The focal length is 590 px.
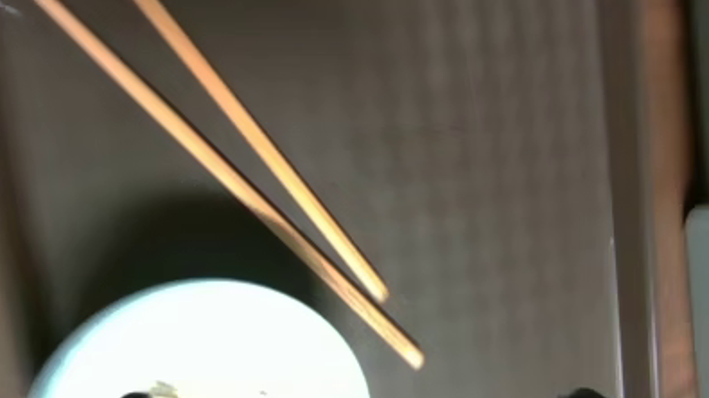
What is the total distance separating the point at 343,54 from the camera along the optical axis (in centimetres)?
26.0

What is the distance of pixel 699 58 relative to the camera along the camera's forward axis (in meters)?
0.312

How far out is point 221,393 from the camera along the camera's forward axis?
0.244m

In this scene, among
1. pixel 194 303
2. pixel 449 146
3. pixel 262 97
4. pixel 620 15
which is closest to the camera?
pixel 194 303

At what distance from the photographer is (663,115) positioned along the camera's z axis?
1.040 feet

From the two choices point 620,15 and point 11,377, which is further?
point 620,15

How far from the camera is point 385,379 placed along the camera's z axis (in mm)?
276

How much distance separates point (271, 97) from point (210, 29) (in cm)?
3.7

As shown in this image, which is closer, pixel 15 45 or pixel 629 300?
pixel 15 45

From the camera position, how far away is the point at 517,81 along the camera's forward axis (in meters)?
0.289

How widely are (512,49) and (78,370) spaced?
0.773 feet

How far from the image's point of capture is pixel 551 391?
30.7 centimetres

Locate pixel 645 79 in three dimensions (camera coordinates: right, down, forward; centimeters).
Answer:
(15.5, -6.4, 31.1)

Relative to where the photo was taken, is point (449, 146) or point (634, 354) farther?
point (634, 354)

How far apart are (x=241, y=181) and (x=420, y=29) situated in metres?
0.108

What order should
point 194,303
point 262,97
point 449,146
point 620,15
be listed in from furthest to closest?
point 620,15
point 449,146
point 262,97
point 194,303

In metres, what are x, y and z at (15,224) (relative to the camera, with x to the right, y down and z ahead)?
(-0.131, 0.010, 0.223)

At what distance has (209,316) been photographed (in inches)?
8.81

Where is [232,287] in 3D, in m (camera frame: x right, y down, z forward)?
(-0.044, 0.032, 0.209)

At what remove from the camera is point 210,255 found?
247mm

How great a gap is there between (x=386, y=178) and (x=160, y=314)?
0.379 ft

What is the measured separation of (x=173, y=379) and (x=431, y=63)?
0.180m

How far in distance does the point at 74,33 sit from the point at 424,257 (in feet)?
0.580
